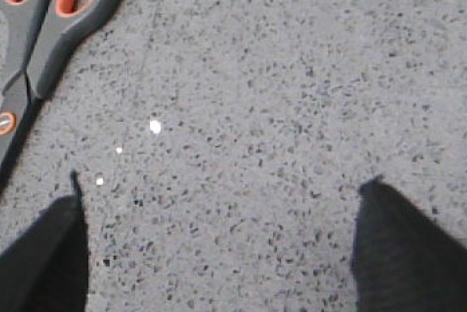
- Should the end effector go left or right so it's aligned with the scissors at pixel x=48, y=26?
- Left, judging by the image.
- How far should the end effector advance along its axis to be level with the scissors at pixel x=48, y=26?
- Around 0.195 m forward.
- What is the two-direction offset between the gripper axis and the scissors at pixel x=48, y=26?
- Move the gripper 0.080 m left and 0.022 m down.
